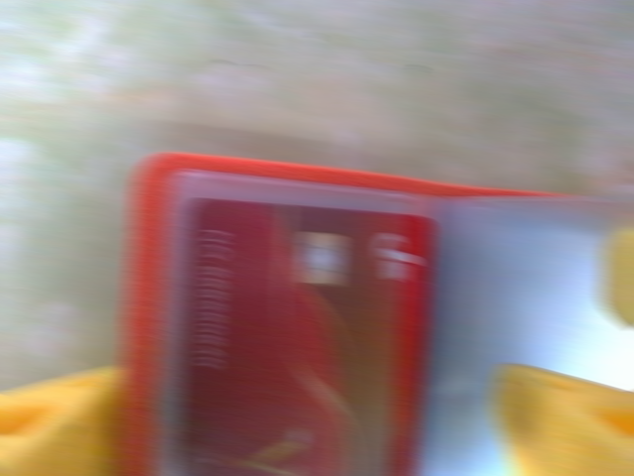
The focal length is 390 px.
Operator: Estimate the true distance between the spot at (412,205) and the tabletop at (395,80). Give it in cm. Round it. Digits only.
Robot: 4
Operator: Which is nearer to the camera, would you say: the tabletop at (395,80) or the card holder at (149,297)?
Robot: card holder
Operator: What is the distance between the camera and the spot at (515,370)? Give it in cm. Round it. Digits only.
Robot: 9
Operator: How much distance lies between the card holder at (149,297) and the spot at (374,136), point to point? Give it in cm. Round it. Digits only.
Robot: 7
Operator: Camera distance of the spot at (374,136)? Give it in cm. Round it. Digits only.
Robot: 10
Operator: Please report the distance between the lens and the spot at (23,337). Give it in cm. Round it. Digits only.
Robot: 9
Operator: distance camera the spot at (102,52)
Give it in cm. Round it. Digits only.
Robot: 9
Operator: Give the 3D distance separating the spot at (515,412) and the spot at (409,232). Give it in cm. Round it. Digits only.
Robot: 5
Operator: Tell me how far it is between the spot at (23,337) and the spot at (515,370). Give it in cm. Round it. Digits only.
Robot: 11
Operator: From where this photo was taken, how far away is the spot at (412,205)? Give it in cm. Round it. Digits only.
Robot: 9
